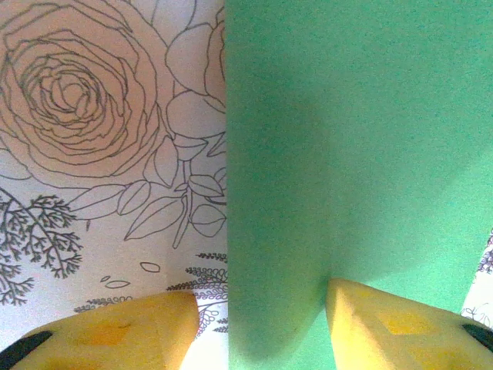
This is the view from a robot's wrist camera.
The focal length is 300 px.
Query: Which gripper-frame move puts the fingers right at the paper at (x=355, y=154)? Use centimetres. Return JSON. Positive means right and up and forward.
Result: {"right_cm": 2.6, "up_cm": 4.5, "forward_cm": 0.6}
